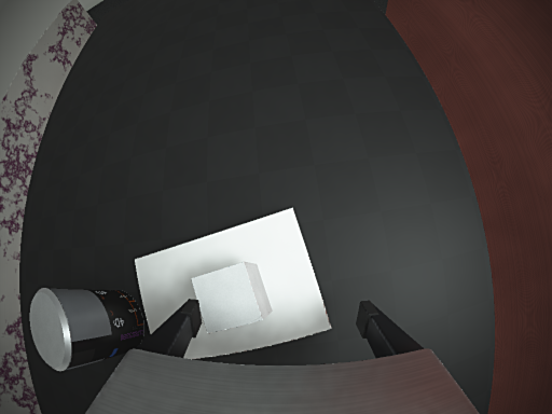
[request] What's the as-the-crow-flies distance from the block at (232,297) to the box at (228,248) in metres?
[reply] 0.06
[request] Let me know the depth of the block at (232,297). I need it in metres.
[reply] 0.16
[request] I'm trying to figure out if the can at (84,326) or the point at (345,138) is closer to the camera. Which?
[reply] can at (84,326)
[request] Tell me if the point at (149,180) is farther away than the box at (228,248). Yes or no?
[reply] Yes
[request] So how far away from us is the point at (370,4) in this picture in metres?
[reply] 0.31
[request] Guess how far the point at (380,130) is from the lens. I need it in metres.
[reply] 0.24
[request] How far is the can at (84,326) away from the point at (364,126) in metres?
[reply] 0.33
[request] Can you measure the point at (380,130) to the point at (345,138) in metres?
[reply] 0.04
